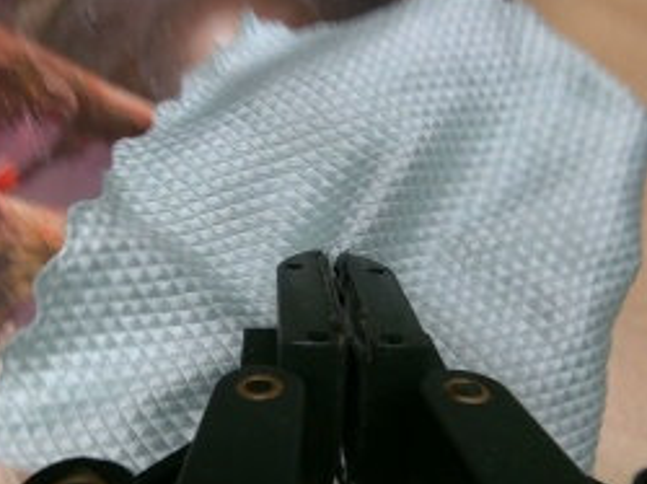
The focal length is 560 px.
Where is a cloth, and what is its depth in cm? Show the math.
Pixel: (412, 135)
Endpoints: (67, 230), (636, 227)
Span in the image = √((636 − 67)² + (230 − 227)²) = 569 px
Real span ≈ 10.5 cm
Distance = focal length × real span / span in the image = 560 × 10.5 / 569 = 10.3 cm
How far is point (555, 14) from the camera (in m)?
0.173
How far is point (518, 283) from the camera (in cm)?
10.0
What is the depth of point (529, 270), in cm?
10.1
